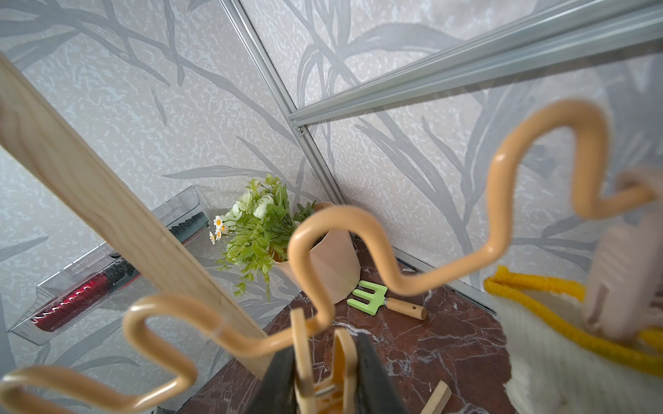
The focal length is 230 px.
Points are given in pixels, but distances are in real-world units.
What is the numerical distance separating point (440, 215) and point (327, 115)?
281mm

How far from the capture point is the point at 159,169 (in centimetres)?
53.3

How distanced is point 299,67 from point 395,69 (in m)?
0.255

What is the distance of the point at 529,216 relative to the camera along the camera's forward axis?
289mm

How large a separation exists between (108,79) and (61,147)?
1.686 ft

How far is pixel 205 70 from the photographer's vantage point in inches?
20.99

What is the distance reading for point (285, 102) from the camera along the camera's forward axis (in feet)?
1.968

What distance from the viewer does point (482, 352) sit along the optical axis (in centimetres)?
36.5

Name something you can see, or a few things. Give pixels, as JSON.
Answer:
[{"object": "wavy orange hanger", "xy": [377, 262]}]

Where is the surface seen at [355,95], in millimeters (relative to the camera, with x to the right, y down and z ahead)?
(50, -165, 365)

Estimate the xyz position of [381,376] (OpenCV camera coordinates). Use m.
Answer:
(0.017, 0.046, 0.068)

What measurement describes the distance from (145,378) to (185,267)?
71.0 cm

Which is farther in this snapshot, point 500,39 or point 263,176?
point 263,176

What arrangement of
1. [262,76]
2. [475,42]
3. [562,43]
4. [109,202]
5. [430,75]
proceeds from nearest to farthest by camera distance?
[109,202], [562,43], [475,42], [430,75], [262,76]

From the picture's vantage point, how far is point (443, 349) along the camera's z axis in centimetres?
39.5

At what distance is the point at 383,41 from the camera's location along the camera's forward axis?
0.991 feet

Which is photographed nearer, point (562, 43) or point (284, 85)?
point (562, 43)

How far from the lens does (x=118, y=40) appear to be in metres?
0.460
